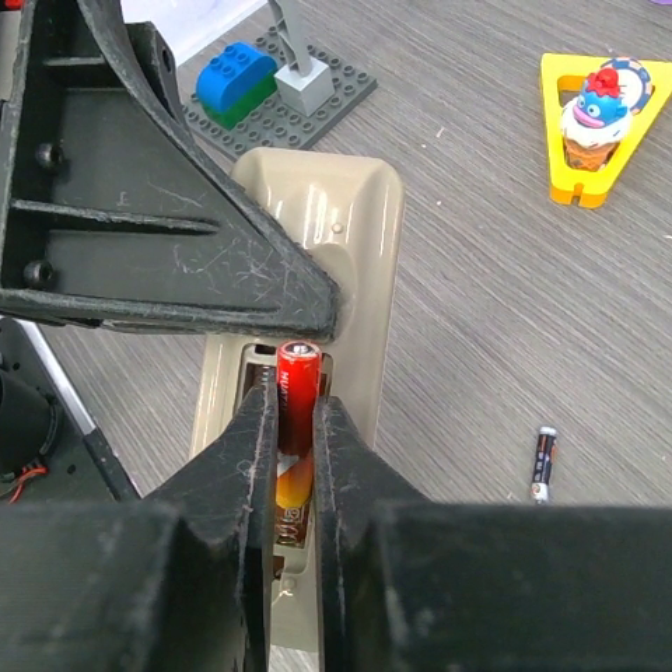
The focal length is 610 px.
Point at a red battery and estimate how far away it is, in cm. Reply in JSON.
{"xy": [297, 385], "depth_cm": 13.6}
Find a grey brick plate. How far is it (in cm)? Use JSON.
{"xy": [350, 101], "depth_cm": 48.7}
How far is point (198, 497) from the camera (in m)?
0.082
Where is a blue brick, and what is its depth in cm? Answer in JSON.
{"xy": [237, 77], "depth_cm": 47.3}
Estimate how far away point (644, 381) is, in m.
0.350
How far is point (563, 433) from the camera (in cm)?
34.8
